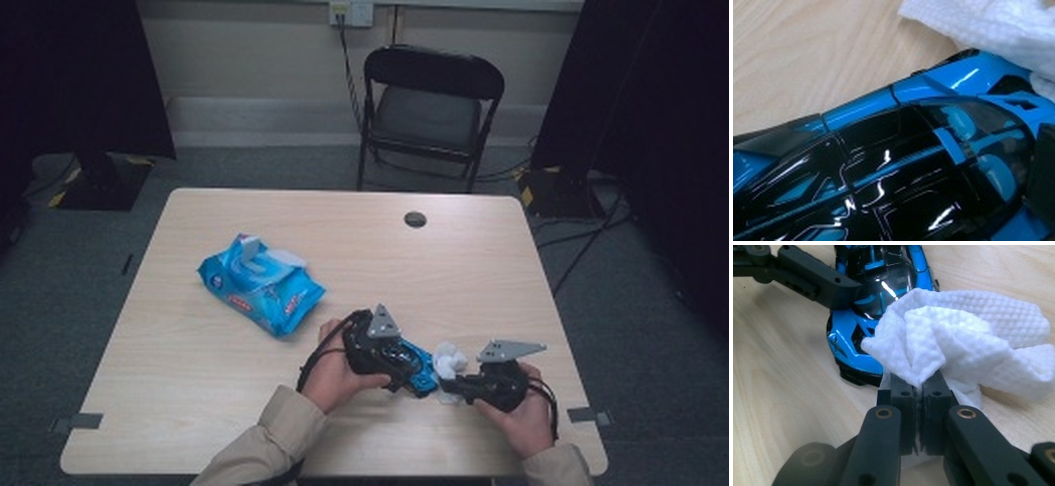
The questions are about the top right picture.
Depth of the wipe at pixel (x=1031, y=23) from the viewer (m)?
About 0.127 m from the camera.

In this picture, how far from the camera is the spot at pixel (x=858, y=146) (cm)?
It's 9.7 cm away.

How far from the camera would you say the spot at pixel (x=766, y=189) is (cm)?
8.2 cm, roughly.

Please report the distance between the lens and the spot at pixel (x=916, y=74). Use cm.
Maybe 12.6 cm.

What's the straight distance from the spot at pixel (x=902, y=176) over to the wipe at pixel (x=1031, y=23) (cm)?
roughly 7.2 cm

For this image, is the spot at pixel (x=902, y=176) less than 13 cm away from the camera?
Yes.

